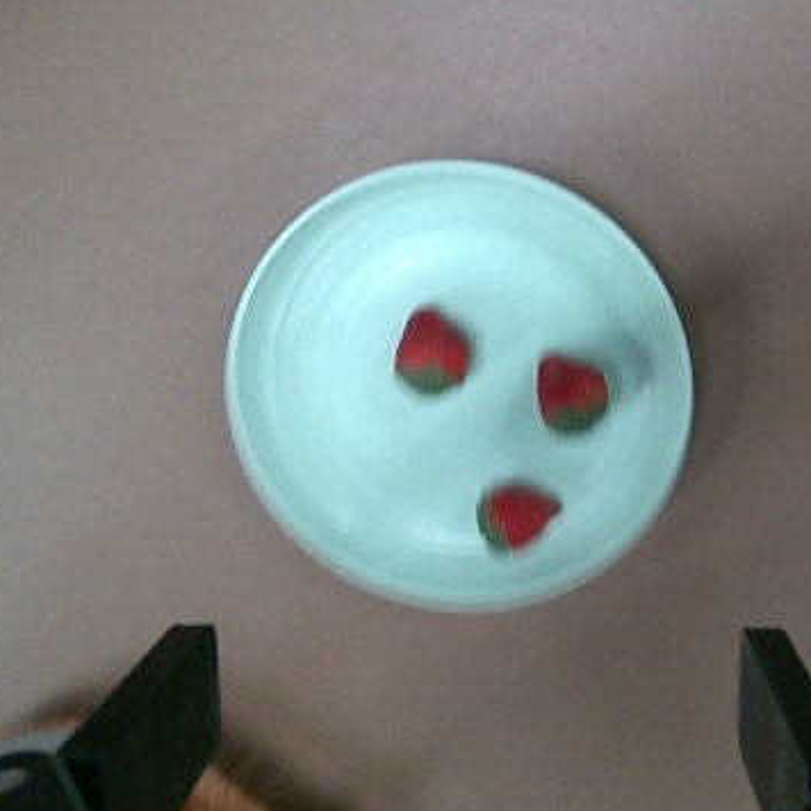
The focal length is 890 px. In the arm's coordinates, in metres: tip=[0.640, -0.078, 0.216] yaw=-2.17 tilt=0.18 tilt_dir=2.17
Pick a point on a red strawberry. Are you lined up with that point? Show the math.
Red strawberry: at (431, 361)
Spot straight below the gripper: (547, 324)
Error right in the image ≈ -0.045 m
Error up in the image ≈ -0.008 m
Image right, in the arm's axes = (cos(yaw), sin(yaw)) = (cos(-2.17), sin(-2.17)) = (-0.564, -0.826)
Image up, in the arm's axes = (-sin(yaw), cos(yaw)) = (0.826, -0.564)
Move = error right * image right + error up * image up = -0.045 * (-0.564, -0.826) + (-0.008) * (0.826, -0.564) = (0.019, 0.042) m
Goal = tip + move = (0.640, -0.078) + (0.019, 0.042) = (0.659, -0.036) m
Distance to move = sqrt(0.019^2 + 0.042^2) = 0.046 m
Lined up (within 0.02 m)? 0.046 >= 0.02, so no
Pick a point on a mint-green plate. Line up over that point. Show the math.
Mint-green plate: at (372, 468)
Spot straight below the gripper: (547, 324)
Error right in the image ≈ -0.080 m
Error up in the image ≈ -0.066 m
Image right, in the arm's axes = (cos(yaw), sin(yaw)) = (cos(-2.17), sin(-2.17)) = (-0.564, -0.826)
Image up, in the arm's axes = (-sin(yaw), cos(yaw)) = (0.826, -0.564)
Move = error right * image right + error up * image up = -0.080 * (-0.564, -0.826) + (-0.066) * (0.826, -0.564) = (-0.009, 0.103) m
Goal = tip + move = (0.640, -0.078) + (-0.009, 0.103) = (0.631, 0.025) m
Distance to move = sqrt((-0.009)^2 + 0.103^2) = 0.103 m
Already lined up (within 0.02 m)? 0.103 >= 0.02, so no
